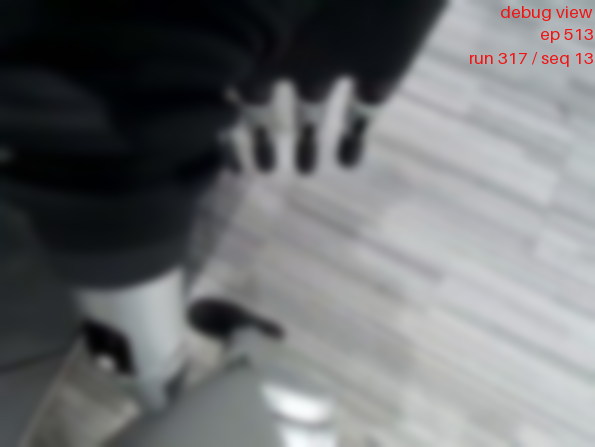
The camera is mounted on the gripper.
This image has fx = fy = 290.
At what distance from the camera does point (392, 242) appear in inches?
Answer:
Roughly 21.7 inches.
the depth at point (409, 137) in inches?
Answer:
Roughly 23.2 inches.
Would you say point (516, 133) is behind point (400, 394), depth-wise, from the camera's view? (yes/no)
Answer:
Yes.
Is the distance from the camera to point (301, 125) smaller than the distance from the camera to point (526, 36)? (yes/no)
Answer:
Yes.
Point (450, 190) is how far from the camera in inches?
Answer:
Roughly 22.3 inches.
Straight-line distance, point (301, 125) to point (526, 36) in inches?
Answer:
Roughly 30.5 inches.
